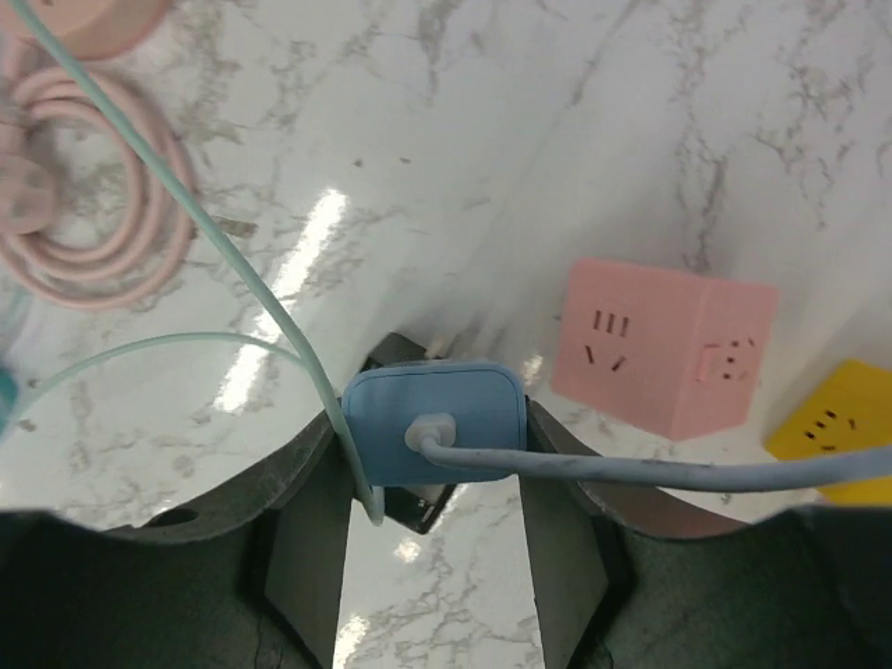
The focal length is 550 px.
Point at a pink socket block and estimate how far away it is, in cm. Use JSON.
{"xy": [661, 349], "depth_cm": 19.2}
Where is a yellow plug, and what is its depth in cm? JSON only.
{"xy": [843, 417], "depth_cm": 23.5}
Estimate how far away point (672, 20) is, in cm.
23.9
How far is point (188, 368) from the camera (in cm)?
28.9
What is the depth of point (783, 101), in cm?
24.2
